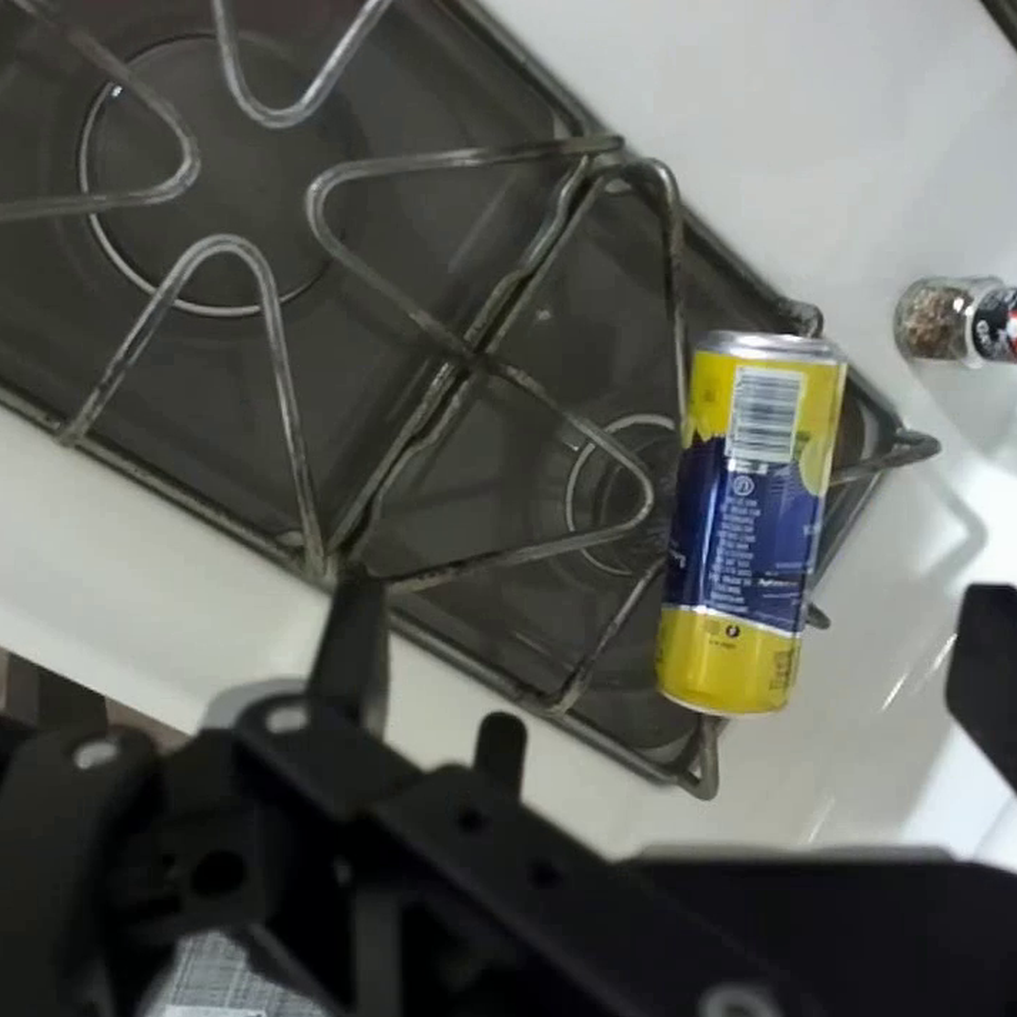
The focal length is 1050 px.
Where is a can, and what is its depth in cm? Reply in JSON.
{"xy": [765, 401], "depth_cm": 38.0}
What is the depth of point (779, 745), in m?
0.539
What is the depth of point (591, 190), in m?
0.427
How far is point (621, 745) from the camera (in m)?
0.497
